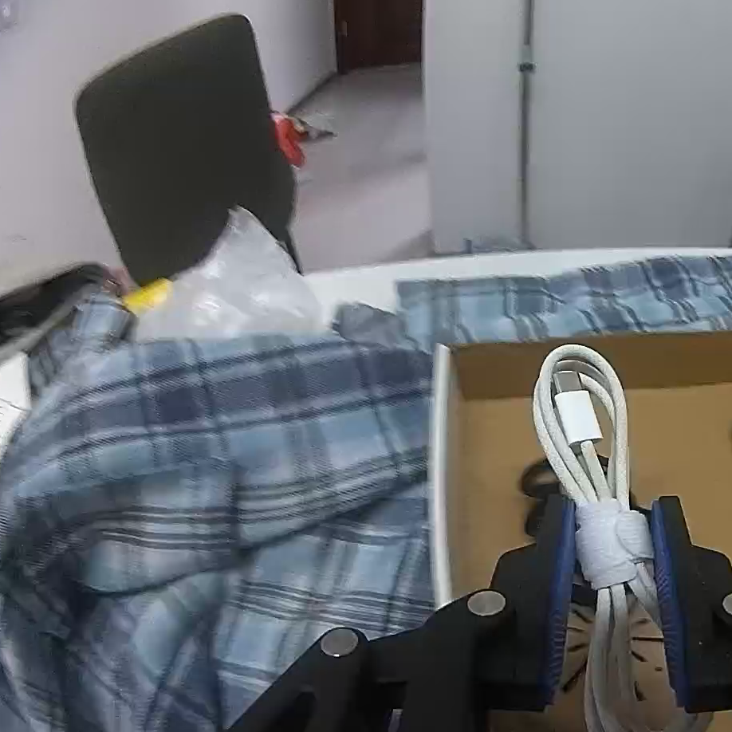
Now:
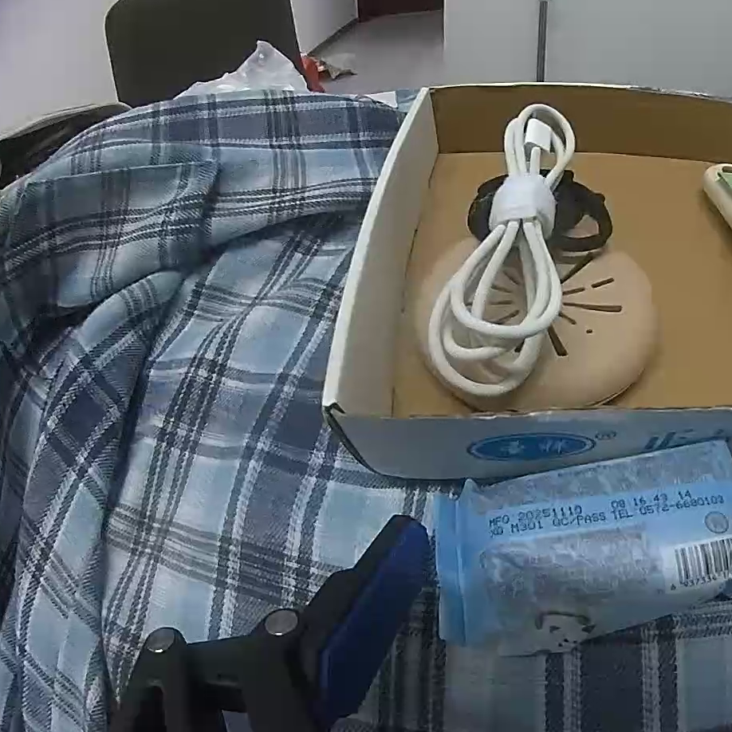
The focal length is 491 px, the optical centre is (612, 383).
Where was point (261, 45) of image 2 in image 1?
[235, 214]
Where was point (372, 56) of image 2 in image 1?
[350, 114]
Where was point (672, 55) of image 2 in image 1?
[656, 128]
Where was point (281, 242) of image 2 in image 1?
[320, 535]
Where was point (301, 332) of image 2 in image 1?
hidden
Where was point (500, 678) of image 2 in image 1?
out of view
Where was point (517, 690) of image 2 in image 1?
out of view
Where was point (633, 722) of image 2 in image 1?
out of view
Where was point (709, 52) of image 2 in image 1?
[693, 123]
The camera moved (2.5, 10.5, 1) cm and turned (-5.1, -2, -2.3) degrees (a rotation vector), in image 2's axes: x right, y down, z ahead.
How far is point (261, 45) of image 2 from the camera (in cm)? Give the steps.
Same point in image 1: (235, 214)
Lens distortion: too large to triangulate
Depth ~ 21.3 cm
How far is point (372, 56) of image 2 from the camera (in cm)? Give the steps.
Same point in image 1: (350, 114)
Lens distortion: too large to triangulate
Depth ~ 217.1 cm
